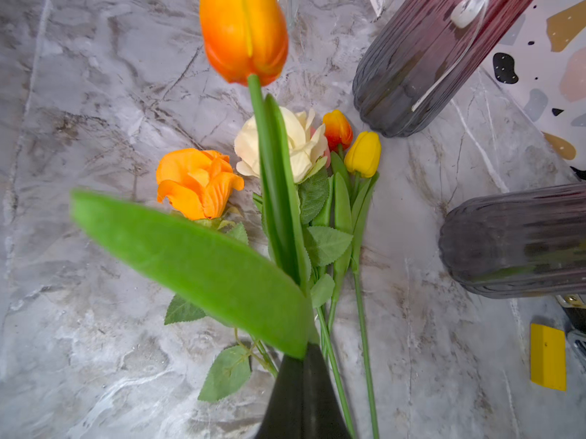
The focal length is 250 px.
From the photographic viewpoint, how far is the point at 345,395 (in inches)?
9.26

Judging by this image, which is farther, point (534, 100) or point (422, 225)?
point (534, 100)

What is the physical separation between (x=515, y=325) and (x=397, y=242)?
0.554ft

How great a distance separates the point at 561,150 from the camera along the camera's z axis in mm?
361

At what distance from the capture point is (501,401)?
258 mm

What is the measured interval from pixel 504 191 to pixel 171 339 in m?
0.41

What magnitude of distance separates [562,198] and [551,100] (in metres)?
0.27

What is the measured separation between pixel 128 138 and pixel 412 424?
384mm

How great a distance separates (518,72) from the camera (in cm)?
34.6

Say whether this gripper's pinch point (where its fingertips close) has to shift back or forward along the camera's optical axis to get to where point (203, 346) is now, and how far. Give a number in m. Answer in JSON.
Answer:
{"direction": "forward", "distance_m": 0.130}

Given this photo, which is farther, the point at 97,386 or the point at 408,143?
the point at 408,143

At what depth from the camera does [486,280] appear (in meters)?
0.23

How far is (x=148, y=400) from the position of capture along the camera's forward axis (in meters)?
0.21

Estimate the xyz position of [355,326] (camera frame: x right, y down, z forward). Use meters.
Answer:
(0.064, 0.102, 0.248)

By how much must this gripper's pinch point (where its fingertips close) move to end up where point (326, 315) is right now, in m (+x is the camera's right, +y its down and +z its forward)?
(0.028, 0.038, 0.146)

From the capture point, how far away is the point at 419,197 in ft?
0.94

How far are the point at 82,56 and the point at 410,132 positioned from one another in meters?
0.34

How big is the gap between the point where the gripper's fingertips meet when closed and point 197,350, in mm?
167

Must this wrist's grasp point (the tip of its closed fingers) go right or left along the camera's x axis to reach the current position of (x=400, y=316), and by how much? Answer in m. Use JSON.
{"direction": "right", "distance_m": 0.110}

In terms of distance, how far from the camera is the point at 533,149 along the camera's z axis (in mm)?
330

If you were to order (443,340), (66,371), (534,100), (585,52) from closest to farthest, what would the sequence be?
(66,371), (443,340), (585,52), (534,100)

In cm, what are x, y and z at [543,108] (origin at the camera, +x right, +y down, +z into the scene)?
(37.4, -15.5, 35.0)

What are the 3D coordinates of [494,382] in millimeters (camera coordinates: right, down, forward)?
(221, 166, 260)

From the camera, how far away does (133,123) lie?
0.824ft

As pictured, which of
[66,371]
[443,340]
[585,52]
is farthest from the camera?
[585,52]

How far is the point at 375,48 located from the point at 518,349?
0.34 meters

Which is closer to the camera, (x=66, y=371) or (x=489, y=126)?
(x=66, y=371)
